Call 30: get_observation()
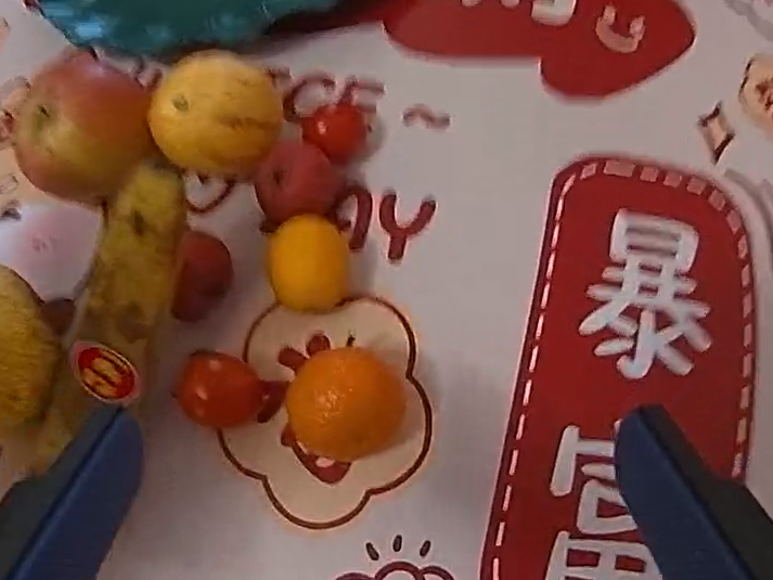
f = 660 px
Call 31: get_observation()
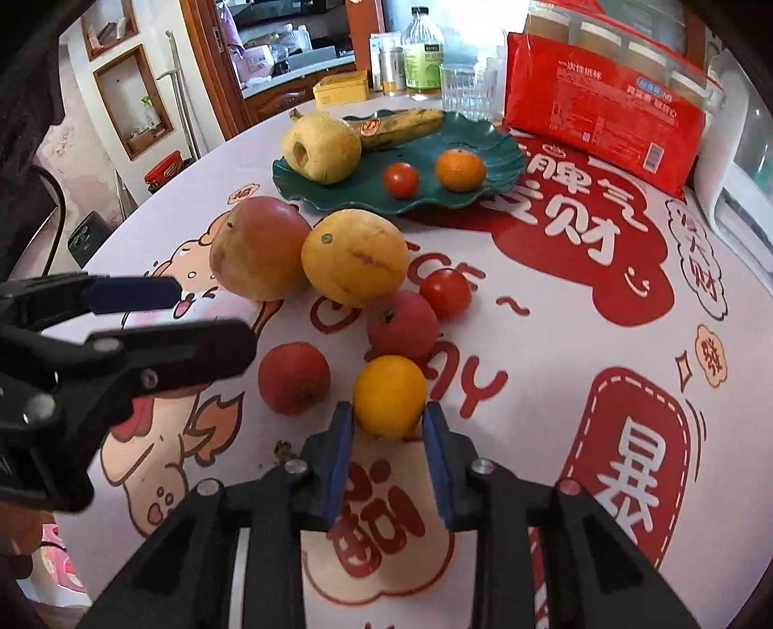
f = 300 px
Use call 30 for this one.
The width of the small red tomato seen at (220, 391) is 3.2cm.
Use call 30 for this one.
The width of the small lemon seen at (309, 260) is 3.2cm.
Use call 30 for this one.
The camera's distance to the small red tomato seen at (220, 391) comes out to 22.3cm.
